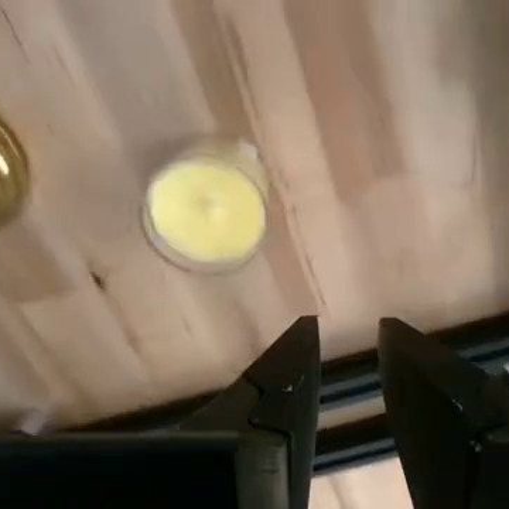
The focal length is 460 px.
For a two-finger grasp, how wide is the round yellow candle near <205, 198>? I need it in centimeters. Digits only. 4.9
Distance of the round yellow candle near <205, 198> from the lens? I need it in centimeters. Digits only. 19.1
